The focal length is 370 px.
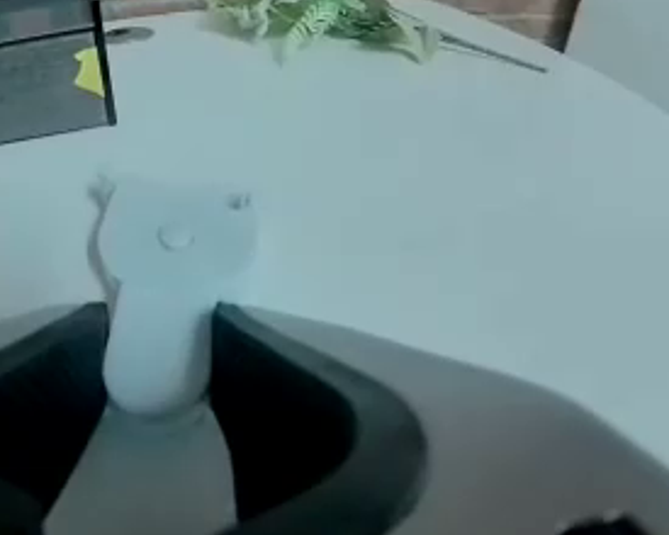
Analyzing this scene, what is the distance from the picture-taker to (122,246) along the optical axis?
0.10 meters

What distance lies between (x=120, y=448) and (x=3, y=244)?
0.09 meters

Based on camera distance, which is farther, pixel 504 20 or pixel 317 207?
pixel 504 20

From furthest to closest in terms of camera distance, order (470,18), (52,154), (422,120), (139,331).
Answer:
1. (470,18)
2. (422,120)
3. (52,154)
4. (139,331)

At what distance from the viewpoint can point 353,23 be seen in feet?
0.99

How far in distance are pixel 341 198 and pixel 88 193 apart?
0.386 feet

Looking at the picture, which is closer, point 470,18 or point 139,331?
point 139,331

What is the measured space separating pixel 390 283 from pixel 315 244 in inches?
1.27

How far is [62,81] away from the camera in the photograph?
13.1 centimetres

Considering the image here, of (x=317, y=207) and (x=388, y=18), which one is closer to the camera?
(x=317, y=207)

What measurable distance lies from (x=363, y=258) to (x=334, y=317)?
0.098ft

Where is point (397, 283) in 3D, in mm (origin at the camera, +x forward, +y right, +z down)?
(153, 24, 6)

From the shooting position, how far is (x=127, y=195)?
11.0cm

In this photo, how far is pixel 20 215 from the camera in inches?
4.74

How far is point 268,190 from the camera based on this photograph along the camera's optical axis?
0.17 meters

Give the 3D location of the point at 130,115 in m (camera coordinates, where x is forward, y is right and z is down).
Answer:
(0.180, -0.117, -0.086)

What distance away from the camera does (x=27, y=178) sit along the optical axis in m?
0.13

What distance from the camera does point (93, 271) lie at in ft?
0.39

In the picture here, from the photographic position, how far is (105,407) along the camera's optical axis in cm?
9.9

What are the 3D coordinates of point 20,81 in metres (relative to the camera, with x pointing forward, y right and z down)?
(0.118, -0.150, -0.084)

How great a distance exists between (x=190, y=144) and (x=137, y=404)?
0.432 ft

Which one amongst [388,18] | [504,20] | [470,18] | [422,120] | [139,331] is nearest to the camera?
[139,331]
